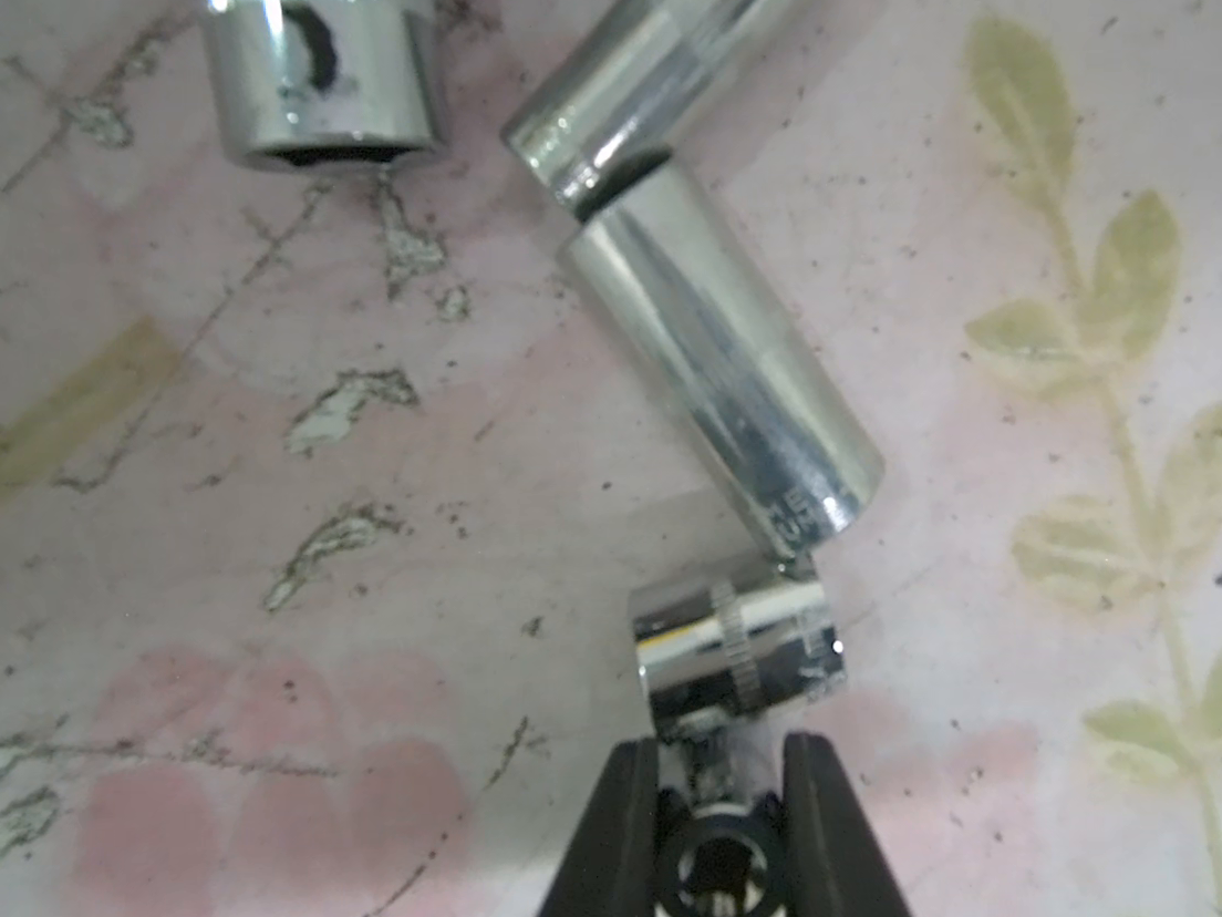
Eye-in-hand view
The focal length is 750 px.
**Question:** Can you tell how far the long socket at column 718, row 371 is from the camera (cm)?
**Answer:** about 8.9 cm

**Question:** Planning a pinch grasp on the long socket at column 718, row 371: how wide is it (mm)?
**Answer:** about 18 mm

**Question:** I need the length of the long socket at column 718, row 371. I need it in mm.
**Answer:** about 47 mm

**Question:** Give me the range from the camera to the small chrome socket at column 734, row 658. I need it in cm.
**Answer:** about 9.3 cm

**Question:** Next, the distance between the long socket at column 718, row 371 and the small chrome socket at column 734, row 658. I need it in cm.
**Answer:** about 3.4 cm

